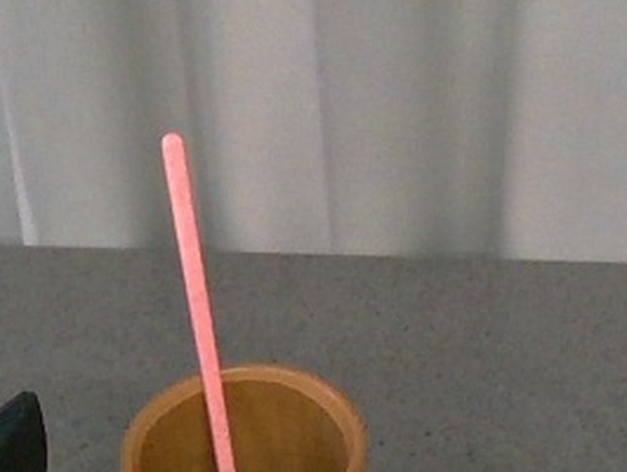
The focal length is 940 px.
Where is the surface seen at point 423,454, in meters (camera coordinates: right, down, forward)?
(0.057, 0.113, 0.488)

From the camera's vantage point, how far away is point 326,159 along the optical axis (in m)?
0.612

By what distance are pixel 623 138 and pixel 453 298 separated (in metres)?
0.148

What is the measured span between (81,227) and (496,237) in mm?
292

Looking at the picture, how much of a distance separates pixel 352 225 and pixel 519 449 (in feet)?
0.689

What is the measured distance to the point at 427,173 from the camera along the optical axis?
0.629 metres

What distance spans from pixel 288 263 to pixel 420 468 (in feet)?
0.680

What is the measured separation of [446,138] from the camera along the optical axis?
24.45 inches

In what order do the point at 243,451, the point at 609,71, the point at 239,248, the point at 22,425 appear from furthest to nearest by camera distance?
the point at 239,248 > the point at 609,71 > the point at 243,451 > the point at 22,425

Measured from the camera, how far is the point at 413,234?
2.139 ft

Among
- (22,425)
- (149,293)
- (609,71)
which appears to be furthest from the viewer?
(149,293)

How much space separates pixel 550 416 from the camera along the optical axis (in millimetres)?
507

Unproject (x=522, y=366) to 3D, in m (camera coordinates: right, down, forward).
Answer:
(0.121, 0.076, 0.545)

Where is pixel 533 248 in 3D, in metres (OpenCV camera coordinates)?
(0.152, 0.009, 0.645)

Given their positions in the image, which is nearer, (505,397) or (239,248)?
(505,397)

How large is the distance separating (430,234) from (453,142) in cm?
7.0

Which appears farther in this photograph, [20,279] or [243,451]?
[20,279]

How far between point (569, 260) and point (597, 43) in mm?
158

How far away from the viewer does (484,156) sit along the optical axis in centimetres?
62.8

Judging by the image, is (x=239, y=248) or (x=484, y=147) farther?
(x=239, y=248)

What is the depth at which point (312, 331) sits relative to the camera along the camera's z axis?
0.580 metres

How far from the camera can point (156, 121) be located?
2.080 feet

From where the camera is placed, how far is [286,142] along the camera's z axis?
611 millimetres
